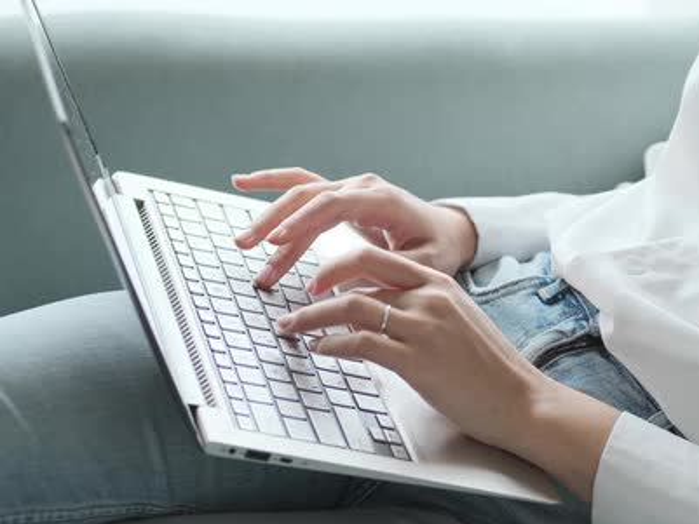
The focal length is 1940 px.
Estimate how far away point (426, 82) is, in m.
1.58
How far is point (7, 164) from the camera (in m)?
1.39
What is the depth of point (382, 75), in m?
1.56
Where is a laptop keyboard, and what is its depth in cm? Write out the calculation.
Location: (257, 345)
Edges: (159, 192), (393, 456)
Apparent span = sqrt((393 - 159)^2 + (456 - 192)^2) = 353 px
True span: about 21.0 cm
Distance = focal length * true span / apparent span = 1940 * 21.0 / 353 = 115.4 cm
